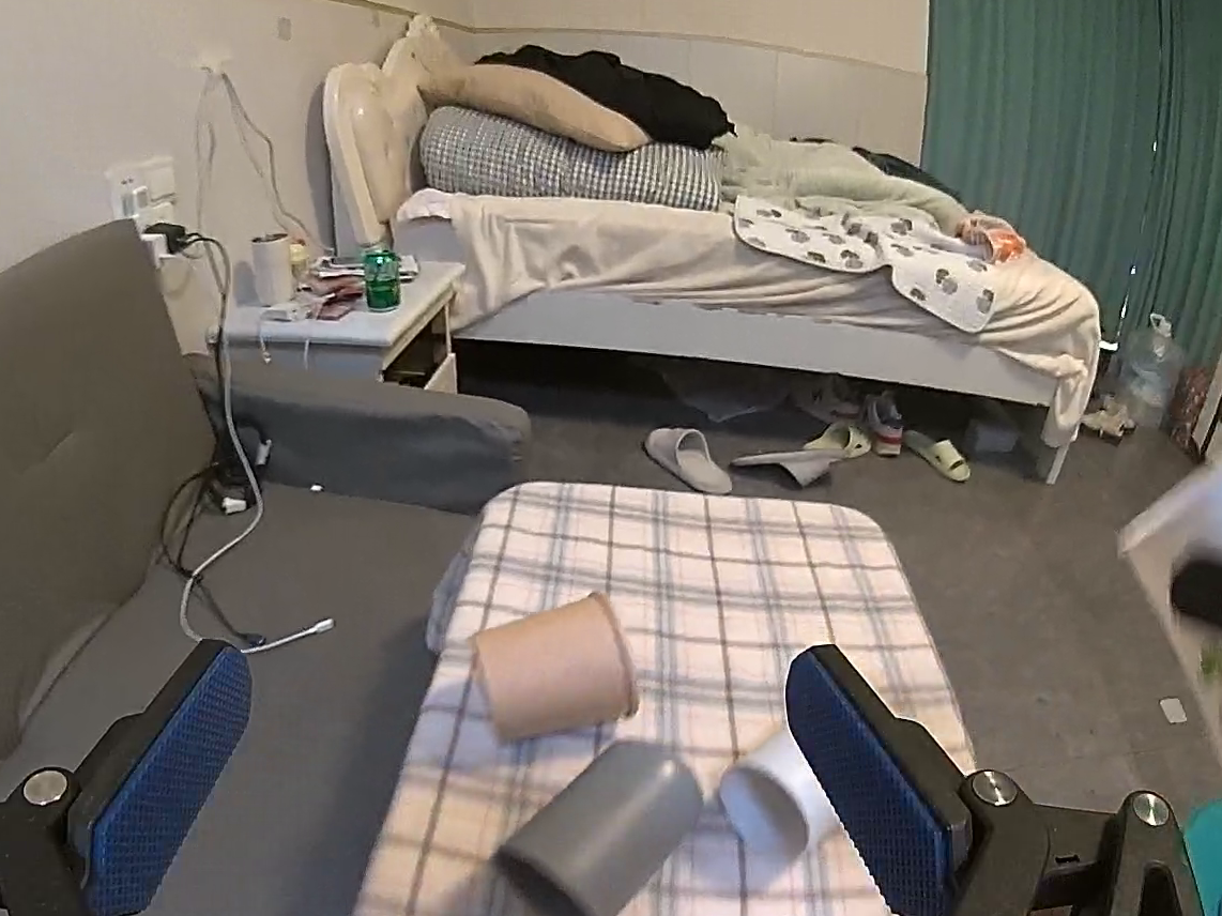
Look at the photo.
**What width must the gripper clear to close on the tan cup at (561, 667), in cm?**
Looks like 8.8 cm.

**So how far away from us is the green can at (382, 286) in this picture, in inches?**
About 46.4 in from the camera.

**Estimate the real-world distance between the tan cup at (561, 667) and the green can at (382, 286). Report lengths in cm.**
Best guess: 96.2 cm.

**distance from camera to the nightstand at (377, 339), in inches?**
Somewhere near 44.1 in.

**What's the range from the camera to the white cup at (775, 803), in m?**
The camera is 0.320 m from the white cup at (775, 803).

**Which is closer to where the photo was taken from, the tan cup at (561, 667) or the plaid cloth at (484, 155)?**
Pretty sure it's the tan cup.

